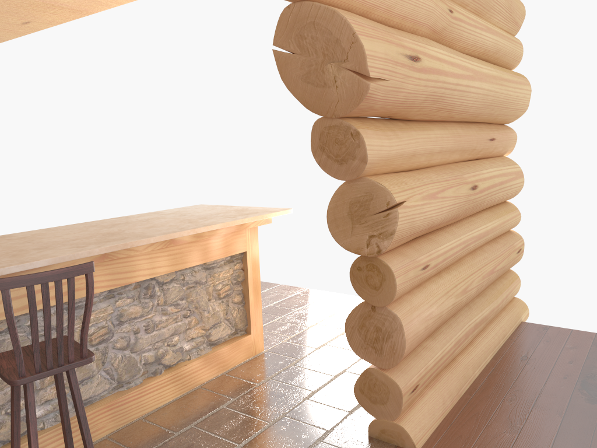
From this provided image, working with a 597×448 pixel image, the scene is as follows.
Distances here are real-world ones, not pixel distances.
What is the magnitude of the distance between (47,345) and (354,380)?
239 cm

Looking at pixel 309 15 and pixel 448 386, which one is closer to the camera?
pixel 309 15

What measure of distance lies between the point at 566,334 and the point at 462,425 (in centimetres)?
204

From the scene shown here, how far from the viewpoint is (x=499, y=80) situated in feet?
13.8

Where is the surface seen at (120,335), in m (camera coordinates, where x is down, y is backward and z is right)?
(0.76, -3.52, -1.21)

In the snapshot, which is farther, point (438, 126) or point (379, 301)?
point (438, 126)

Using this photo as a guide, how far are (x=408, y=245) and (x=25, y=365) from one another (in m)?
2.21

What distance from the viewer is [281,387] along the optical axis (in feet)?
12.9

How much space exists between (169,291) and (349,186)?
1659 mm

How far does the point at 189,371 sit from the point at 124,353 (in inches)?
23.3

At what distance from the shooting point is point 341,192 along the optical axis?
2.98m

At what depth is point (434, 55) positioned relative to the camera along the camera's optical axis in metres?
3.09

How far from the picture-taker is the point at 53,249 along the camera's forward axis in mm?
3096

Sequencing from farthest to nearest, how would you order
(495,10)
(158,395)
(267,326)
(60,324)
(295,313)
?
1. (295,313)
2. (267,326)
3. (495,10)
4. (158,395)
5. (60,324)

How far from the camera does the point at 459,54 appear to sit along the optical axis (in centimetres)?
361

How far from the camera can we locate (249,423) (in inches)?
136

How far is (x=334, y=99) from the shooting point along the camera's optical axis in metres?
2.61

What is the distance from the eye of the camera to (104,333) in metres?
3.36

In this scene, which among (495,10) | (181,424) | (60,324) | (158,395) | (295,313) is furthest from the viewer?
(295,313)

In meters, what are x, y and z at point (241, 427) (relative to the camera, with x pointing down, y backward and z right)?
(1.34, -3.40, -0.37)

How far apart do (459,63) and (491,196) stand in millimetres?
1304

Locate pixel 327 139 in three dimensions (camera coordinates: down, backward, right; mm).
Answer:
(-459, -2798, 156)

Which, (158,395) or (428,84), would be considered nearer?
(428,84)
